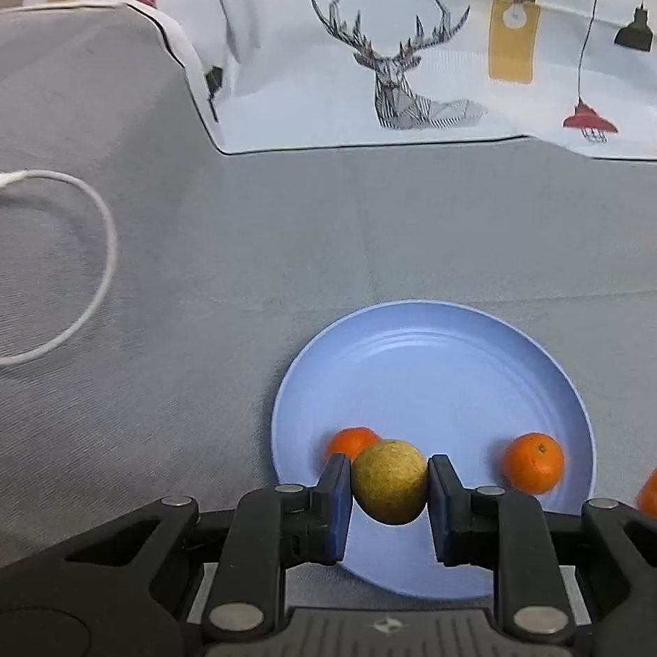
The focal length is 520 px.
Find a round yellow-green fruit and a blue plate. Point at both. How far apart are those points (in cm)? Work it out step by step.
Round yellow-green fruit: at (390, 483), depth ≈ 12.8 cm
Blue plate: at (442, 358), depth ≈ 34.9 cm
Gap across the image ≈ 4.2 cm
Depth gap = 34.9 - 12.8 = 22.1 cm
Distance = √(gap across the image² + depth gap²) = √(4.2² + 22.1²) = 22.5 cm
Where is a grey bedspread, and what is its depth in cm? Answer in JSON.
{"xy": [477, 239], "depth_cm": 43.7}
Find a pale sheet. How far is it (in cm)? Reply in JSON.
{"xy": [547, 37], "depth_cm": 54.5}
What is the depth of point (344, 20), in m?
0.500
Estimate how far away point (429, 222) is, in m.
0.440
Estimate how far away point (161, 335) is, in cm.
28.9
